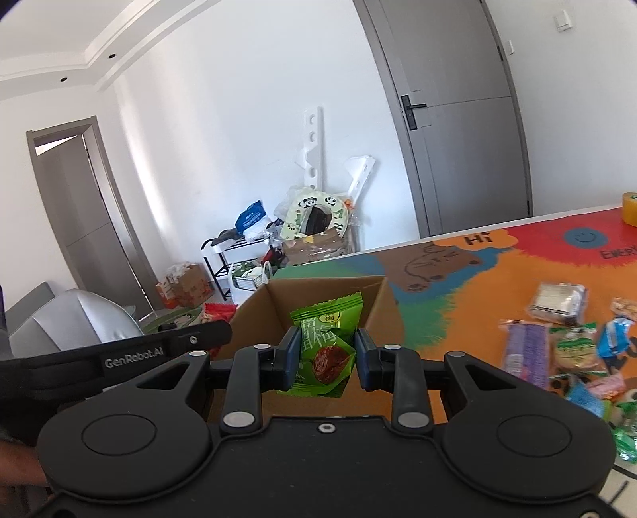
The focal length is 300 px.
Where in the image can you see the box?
[319, 295]

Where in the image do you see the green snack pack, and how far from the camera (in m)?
(325, 351), 0.129 m

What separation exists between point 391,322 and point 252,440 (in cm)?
23.0

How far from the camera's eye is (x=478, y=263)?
43.9cm

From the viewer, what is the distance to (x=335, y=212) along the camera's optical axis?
1.696 m

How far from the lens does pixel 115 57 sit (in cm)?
158.2

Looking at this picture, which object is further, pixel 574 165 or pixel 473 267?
pixel 574 165

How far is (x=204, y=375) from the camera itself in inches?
3.17

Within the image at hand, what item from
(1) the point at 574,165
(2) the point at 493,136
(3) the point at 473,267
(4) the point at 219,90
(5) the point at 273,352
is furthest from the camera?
(4) the point at 219,90

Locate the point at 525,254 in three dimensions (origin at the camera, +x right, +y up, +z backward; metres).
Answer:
(0.327, 0.016, -0.412)

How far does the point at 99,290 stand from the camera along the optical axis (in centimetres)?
207.8

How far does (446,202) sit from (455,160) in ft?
0.960

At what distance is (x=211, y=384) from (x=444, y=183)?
6.467 ft

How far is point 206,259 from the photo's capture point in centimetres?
217.9

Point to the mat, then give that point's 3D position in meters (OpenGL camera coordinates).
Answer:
(458,303), at (0.175, -0.053, -0.369)

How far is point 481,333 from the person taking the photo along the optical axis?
30.5 cm

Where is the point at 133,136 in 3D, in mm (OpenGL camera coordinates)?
(-1713, 1125, -2048)

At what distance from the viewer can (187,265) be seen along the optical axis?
241.9cm

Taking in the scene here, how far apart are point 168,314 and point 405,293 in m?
2.531

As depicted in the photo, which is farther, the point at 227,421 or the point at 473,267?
the point at 473,267
